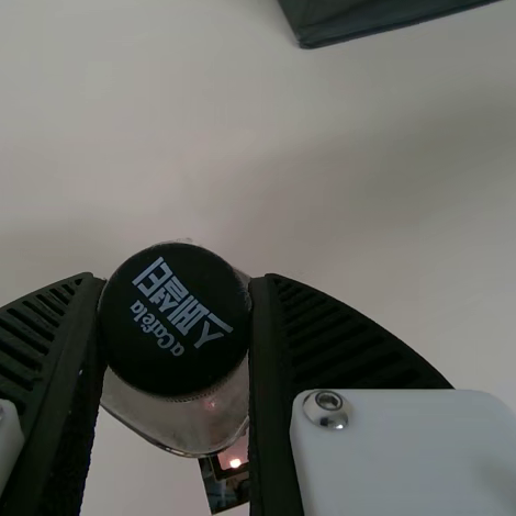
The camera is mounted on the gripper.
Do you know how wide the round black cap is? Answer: 3.8 cm
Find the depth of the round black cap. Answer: 10.9 cm
